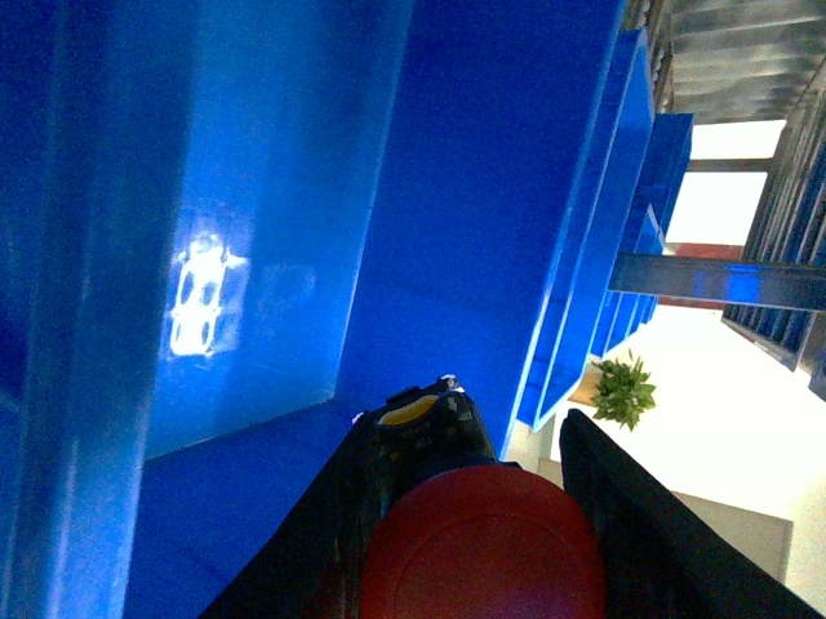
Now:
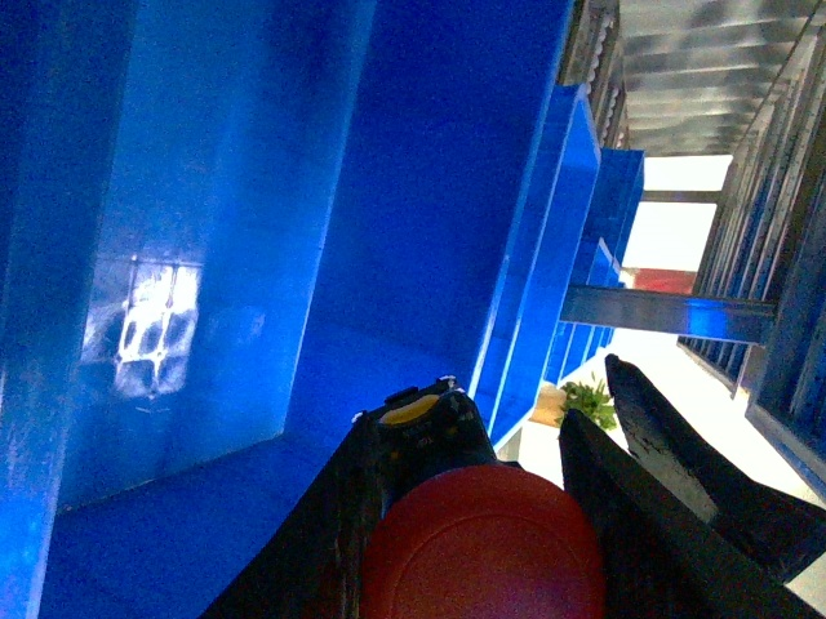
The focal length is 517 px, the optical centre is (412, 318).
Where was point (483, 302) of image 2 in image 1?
[543, 258]
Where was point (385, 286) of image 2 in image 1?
[438, 244]
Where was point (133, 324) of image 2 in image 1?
[190, 278]
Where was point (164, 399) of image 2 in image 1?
[220, 356]
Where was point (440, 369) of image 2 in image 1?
[497, 330]
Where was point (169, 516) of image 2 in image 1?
[229, 474]
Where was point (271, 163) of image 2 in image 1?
[322, 114]
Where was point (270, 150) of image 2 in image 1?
[321, 100]
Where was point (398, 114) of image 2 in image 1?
[451, 61]
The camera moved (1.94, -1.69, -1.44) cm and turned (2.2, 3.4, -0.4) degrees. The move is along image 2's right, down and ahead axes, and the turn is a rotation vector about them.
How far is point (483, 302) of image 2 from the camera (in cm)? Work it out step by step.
Match in image 1: (543, 258)
Lens distortion: small
Without the rotation = (543, 258) rotated by (-2.2, -3.4, 0.4) degrees = (511, 279)
Disparity in x = 511 - 483 = 28 px
Pixels from centre = 511 - 412 = 99 px
Depth = (focal length * move right - pixels from centre * move ahead) / disparity = (517 * 1.94 - 99 * (-1.44)) / 28 = (1002.98 - (-142.56)) / 28 = 1145.54 / 28 = 40.9 cm
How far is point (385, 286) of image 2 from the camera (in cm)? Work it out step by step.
Match in image 1: (438, 244)
Lens distortion: small
Without the rotation = (438, 244) rotated by (-2.2, -3.4, 0.4) degrees = (408, 264)
Disparity in x = 408 - 385 = 23 px
Pixels from centre = 408 - 412 = -4 px
Depth = (focal length * move right - pixels from centre * move ahead) / disparity = (517 * 1.94 - (-4) * (-1.44)) / 23 = (1002.98 - 5.76) / 23 = 997.22 / 23 = 43.4 cm
